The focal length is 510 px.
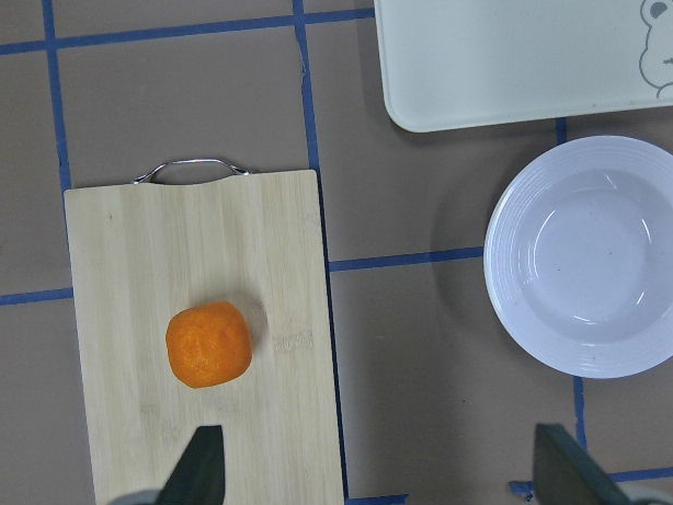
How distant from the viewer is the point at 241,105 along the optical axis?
0.484 meters

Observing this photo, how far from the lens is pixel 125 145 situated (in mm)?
484

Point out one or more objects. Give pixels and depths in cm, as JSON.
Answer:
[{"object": "orange", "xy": [208, 342], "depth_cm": 42.9}]

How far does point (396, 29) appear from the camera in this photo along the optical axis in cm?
48.0

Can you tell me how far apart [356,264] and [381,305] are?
47 mm

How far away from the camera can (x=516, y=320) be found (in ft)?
1.531

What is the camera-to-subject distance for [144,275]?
0.475 meters

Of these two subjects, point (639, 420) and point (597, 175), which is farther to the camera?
point (639, 420)

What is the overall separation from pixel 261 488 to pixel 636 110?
0.512 metres

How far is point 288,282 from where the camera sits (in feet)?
1.568

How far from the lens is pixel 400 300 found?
494 mm

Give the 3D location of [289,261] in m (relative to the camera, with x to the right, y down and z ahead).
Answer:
(-0.044, 0.008, 0.477)

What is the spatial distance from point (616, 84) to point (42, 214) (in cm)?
56.5

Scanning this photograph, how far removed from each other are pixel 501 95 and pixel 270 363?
337 mm

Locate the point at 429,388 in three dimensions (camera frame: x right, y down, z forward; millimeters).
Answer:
(91, 134, 499)

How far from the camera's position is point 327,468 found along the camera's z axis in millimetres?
485
